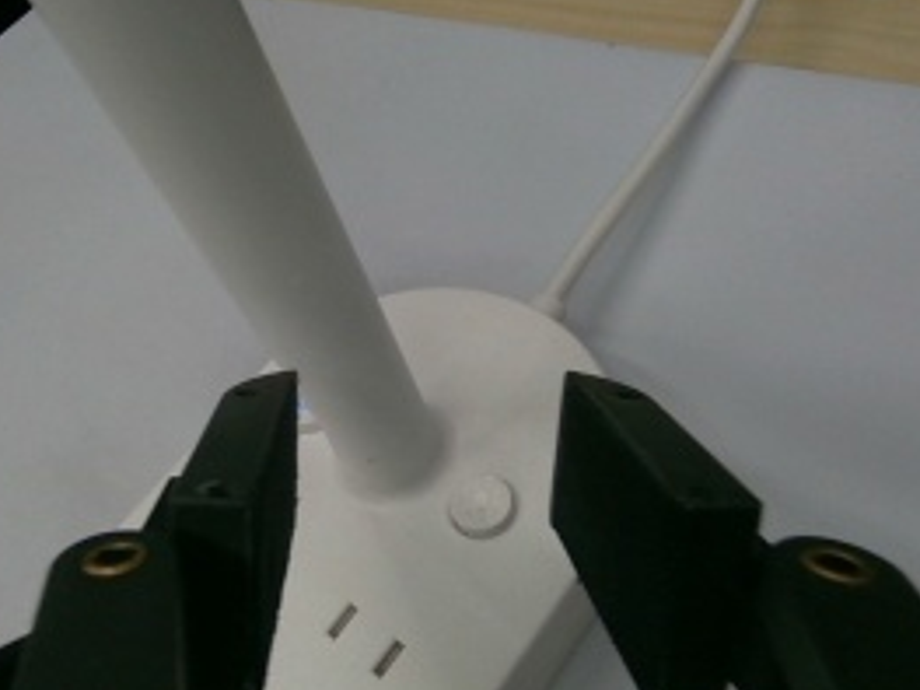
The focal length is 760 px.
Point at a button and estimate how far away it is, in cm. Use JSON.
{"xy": [480, 506], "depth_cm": 16.0}
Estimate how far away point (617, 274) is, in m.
0.22
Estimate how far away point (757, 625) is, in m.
0.07
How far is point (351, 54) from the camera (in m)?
0.34
